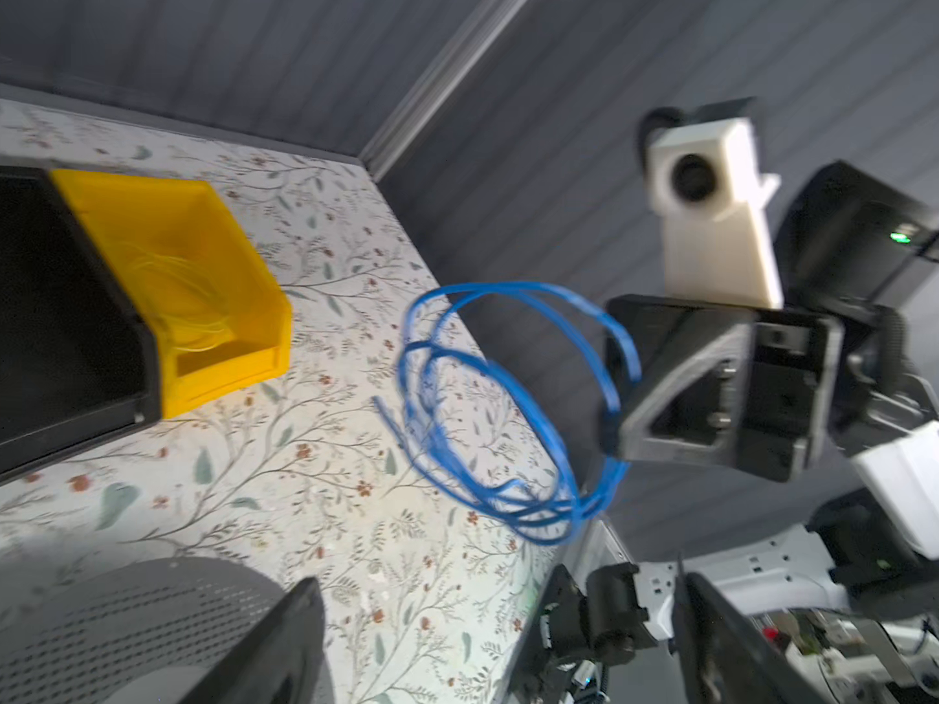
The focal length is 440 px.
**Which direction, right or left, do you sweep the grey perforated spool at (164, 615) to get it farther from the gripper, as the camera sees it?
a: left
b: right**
a

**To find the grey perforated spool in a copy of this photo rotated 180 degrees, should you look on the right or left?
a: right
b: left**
a

